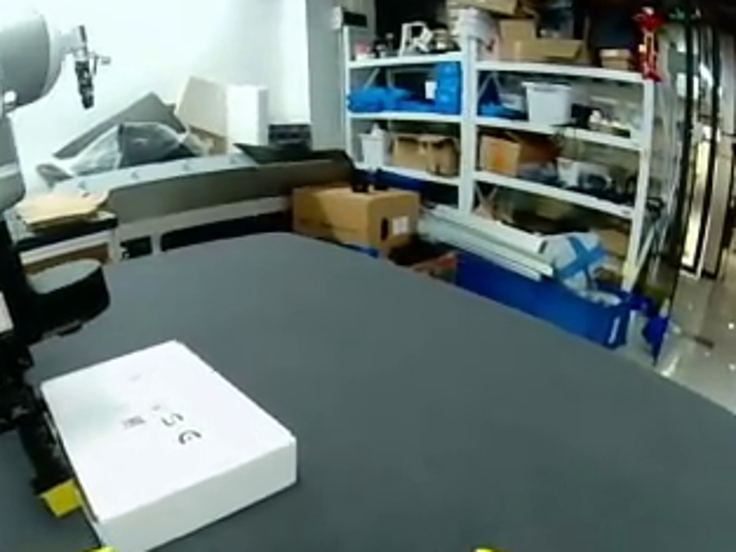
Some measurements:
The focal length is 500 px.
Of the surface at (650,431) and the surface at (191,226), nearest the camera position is the surface at (650,431).
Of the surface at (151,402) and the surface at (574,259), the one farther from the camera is the surface at (574,259).
